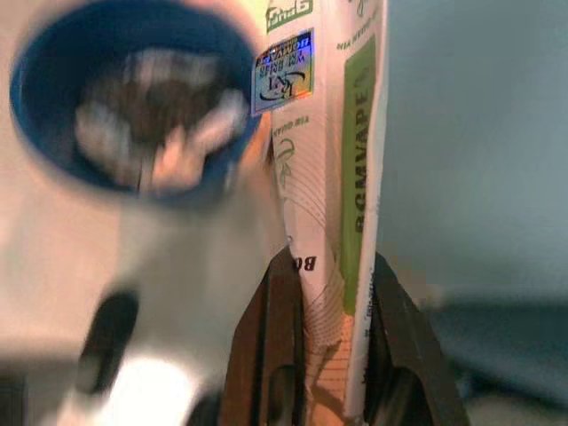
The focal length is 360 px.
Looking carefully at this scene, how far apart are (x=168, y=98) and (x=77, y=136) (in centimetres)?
13.8

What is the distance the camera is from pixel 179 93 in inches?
21.67

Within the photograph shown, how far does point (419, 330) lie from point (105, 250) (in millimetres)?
619

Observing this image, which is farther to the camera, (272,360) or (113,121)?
(113,121)

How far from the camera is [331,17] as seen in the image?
94 mm

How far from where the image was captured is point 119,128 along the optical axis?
0.530m

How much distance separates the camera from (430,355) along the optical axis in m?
0.065

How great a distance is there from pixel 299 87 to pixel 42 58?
47.0 cm

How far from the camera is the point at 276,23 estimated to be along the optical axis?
0.340ft

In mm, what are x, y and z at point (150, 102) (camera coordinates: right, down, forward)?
(-202, -163, 546)

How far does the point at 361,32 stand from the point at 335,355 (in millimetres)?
73

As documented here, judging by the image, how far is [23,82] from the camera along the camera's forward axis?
40.0 centimetres

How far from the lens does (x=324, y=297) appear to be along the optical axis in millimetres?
78

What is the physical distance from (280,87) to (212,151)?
0.454 metres

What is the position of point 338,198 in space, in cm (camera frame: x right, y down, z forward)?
(1.2, -0.3, 8.1)

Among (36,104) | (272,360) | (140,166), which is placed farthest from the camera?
(140,166)

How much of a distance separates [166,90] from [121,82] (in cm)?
7.0

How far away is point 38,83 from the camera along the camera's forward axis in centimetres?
42.8

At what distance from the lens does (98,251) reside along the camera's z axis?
595mm

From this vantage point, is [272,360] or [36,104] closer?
[272,360]

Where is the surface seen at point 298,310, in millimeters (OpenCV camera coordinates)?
(3, 20, 73)

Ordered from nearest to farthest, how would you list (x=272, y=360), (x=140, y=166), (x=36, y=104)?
(x=272, y=360) → (x=36, y=104) → (x=140, y=166)

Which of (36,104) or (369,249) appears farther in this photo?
(36,104)
